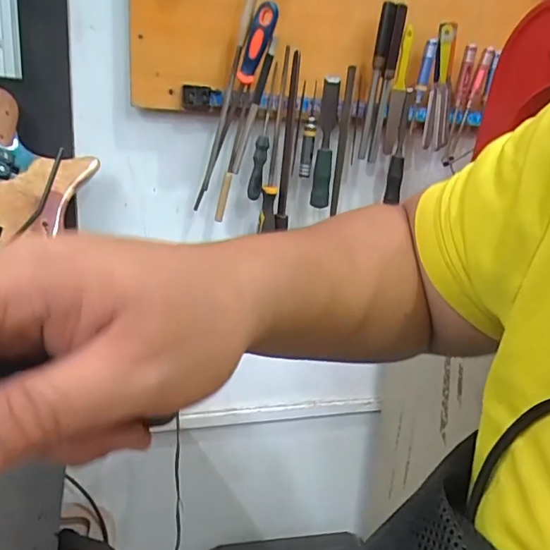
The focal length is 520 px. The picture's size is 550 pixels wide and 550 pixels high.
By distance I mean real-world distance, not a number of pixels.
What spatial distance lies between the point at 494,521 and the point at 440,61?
26.37 inches

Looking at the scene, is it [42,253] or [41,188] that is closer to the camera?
[42,253]

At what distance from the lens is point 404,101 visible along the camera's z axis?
2.505 ft

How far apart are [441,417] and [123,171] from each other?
1.994 ft

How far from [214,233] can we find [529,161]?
58.9cm

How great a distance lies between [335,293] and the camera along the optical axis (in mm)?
273

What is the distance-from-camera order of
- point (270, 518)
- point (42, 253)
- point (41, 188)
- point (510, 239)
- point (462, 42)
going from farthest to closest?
1. point (270, 518)
2. point (462, 42)
3. point (41, 188)
4. point (510, 239)
5. point (42, 253)

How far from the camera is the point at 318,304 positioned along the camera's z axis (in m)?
0.258

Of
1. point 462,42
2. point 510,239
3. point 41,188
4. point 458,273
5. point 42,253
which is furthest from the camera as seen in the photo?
point 462,42

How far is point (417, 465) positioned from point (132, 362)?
0.774 metres

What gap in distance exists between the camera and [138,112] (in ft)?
2.438

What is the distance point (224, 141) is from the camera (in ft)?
2.392

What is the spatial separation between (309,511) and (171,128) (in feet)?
2.446

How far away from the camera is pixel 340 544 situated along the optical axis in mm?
945

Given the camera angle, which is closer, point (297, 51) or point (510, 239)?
point (510, 239)

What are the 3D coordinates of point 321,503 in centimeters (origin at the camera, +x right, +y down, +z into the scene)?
(9.1, 44.2, 100.0)

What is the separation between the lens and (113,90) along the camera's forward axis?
74.2 cm

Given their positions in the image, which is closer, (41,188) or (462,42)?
(41,188)

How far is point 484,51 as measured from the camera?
29.80 inches

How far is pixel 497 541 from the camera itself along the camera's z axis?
0.800ft

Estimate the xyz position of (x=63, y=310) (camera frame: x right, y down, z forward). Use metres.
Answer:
(-0.067, 0.011, 0.163)

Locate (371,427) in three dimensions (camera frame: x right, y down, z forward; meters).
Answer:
(0.186, 0.293, 0.992)

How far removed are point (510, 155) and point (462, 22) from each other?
0.538 meters
